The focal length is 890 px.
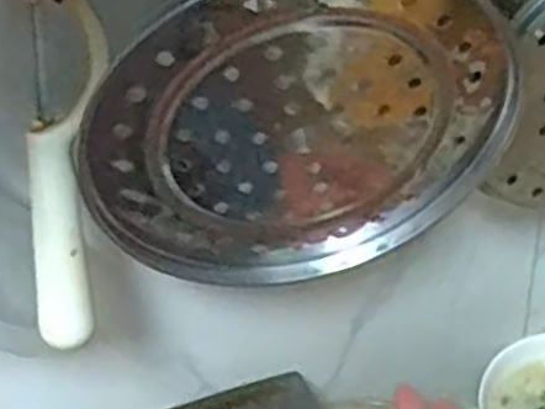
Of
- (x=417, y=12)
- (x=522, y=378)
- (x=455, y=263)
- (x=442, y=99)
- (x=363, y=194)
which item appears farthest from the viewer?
(x=522, y=378)

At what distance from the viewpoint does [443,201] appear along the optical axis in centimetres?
44.0

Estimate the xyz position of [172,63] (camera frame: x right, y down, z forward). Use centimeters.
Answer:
(-3.8, -5.3, 33.7)

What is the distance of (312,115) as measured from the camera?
377 millimetres

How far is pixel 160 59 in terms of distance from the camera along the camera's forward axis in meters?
0.334

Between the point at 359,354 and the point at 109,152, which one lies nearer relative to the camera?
the point at 109,152

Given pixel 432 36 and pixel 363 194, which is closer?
pixel 432 36

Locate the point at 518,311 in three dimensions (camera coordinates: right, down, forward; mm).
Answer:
(176, 76, 637)

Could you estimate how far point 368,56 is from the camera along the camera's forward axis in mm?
363

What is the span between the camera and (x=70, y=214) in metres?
0.363

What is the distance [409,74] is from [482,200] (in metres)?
0.181

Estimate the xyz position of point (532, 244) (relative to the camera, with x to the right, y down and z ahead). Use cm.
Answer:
(17.1, 2.6, 58.8)

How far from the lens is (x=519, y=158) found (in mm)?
441

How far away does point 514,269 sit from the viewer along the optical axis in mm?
601

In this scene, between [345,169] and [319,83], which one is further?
[345,169]

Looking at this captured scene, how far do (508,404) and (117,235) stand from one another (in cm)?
35.9

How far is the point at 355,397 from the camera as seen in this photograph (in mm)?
626

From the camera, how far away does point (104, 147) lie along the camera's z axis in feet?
1.192

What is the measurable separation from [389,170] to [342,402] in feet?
0.844

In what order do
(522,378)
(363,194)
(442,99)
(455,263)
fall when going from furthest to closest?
1. (522,378)
2. (455,263)
3. (363,194)
4. (442,99)

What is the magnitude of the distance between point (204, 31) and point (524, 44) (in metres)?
0.147

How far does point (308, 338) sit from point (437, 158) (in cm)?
19.8

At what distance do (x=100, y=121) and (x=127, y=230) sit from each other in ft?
0.228
